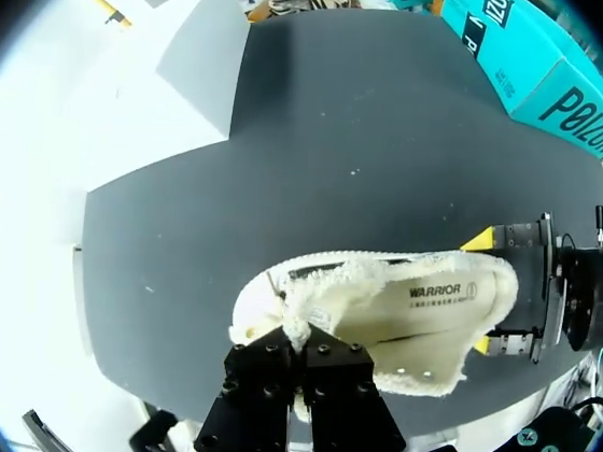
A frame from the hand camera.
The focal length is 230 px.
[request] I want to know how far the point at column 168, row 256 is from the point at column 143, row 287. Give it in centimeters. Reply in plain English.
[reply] The Euclidean distance from the point at column 168, row 256 to the point at column 143, row 287 measures 7.0 centimetres.
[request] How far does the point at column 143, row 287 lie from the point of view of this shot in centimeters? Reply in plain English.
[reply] Seen from the camera, the point at column 143, row 287 lies at a depth of 25.4 centimetres.
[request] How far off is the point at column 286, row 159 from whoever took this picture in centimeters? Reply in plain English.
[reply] The depth at the point at column 286, row 159 is 23.9 centimetres.
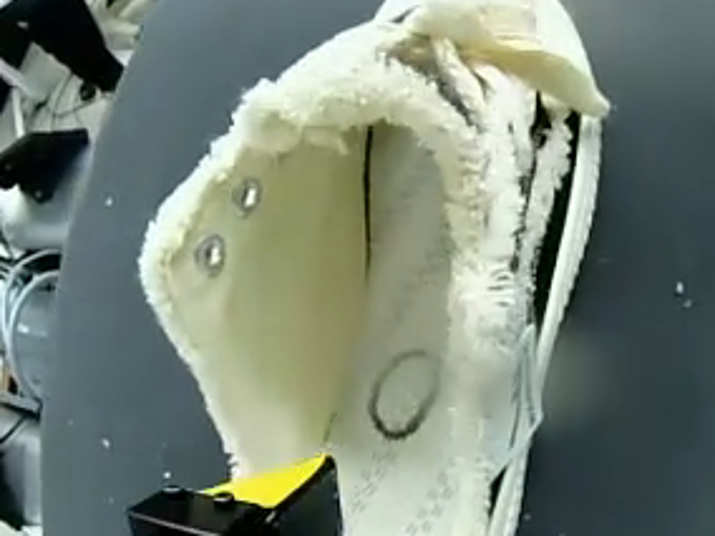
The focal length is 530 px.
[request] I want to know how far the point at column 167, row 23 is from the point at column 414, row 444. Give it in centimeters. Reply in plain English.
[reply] The Euclidean distance from the point at column 167, row 23 to the point at column 414, row 444 measures 28.9 centimetres.
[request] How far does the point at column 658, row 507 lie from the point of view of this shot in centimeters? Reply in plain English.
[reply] Seen from the camera, the point at column 658, row 507 lies at a depth of 15.6 centimetres.
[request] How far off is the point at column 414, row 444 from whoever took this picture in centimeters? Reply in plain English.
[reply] The depth at the point at column 414, row 444 is 18.0 centimetres.
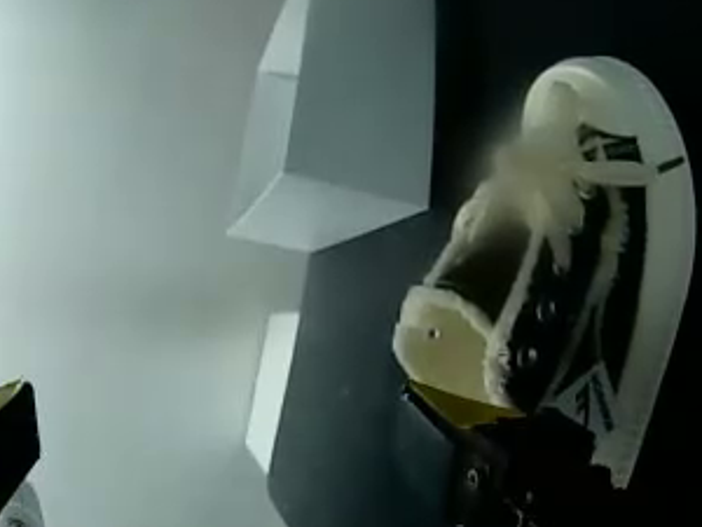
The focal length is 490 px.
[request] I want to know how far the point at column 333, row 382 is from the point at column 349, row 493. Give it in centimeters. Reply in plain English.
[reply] The Euclidean distance from the point at column 333, row 382 to the point at column 349, row 493 measures 15.2 centimetres.
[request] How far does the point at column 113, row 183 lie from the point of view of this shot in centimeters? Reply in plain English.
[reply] Seen from the camera, the point at column 113, row 183 lies at a depth of 147.8 centimetres.
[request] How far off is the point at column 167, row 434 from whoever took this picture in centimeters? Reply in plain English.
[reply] The depth at the point at column 167, row 434 is 147.8 centimetres.
